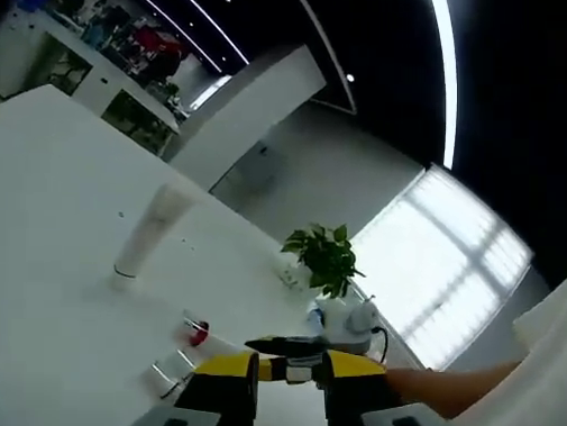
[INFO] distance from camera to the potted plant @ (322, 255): 1.059 metres
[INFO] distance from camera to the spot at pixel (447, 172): 2.383 metres
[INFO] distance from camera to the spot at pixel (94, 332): 0.196 metres
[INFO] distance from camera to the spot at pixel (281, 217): 3.090 metres
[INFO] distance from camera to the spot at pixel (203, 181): 2.864 metres
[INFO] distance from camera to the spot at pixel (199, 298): 0.455 metres
